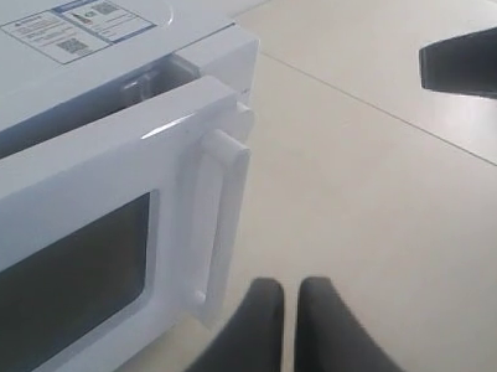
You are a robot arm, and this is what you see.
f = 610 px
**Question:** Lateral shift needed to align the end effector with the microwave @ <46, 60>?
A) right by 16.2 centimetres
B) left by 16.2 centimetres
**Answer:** B) left by 16.2 centimetres

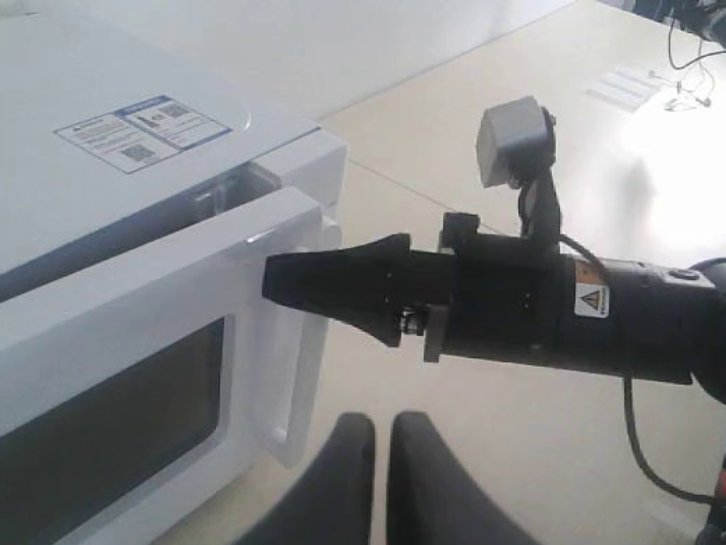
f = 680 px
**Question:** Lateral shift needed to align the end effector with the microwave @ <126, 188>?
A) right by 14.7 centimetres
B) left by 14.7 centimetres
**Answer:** B) left by 14.7 centimetres

